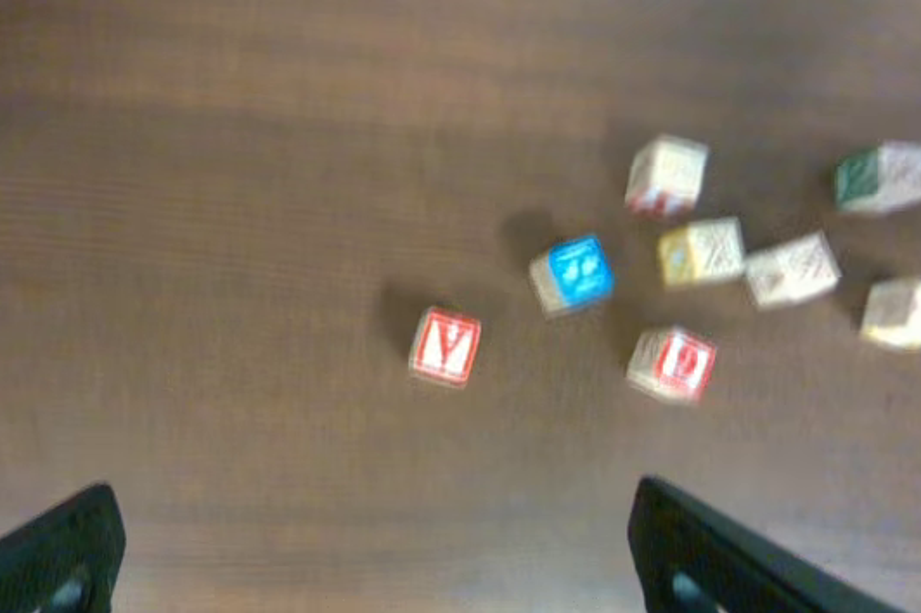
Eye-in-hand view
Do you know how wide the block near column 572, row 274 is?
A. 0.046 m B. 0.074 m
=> A.
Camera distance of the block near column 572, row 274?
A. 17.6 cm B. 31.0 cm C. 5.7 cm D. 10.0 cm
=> B.
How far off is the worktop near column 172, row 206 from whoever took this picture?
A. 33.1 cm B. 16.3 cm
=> A.
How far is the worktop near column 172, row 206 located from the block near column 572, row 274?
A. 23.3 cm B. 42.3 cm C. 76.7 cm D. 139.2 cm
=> A.
